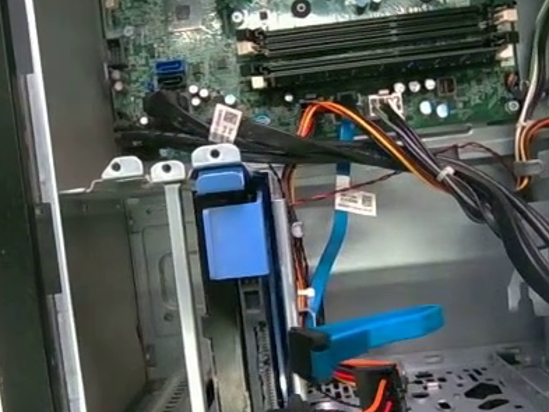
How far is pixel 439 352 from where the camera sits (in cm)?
35.6

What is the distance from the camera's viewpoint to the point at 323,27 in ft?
1.089

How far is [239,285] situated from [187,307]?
0.021 metres

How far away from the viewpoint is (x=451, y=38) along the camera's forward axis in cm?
33.1

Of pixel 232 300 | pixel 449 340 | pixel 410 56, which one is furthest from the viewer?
pixel 449 340

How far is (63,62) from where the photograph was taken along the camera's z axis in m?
0.258

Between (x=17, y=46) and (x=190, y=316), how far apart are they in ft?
0.367

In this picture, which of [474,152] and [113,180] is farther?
[474,152]

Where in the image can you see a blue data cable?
(376, 334)

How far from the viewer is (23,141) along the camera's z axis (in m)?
0.186

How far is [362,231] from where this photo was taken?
1.171 ft

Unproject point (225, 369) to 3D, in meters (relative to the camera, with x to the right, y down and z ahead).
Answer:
(-0.018, 0.061, 0.206)

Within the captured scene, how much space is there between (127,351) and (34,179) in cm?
15.4

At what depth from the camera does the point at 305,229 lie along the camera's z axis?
358 mm

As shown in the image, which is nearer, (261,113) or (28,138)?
(28,138)

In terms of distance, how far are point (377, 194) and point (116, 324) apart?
178 mm

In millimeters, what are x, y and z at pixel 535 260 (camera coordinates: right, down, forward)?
(112, 23, 236)

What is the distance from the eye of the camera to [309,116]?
303 millimetres
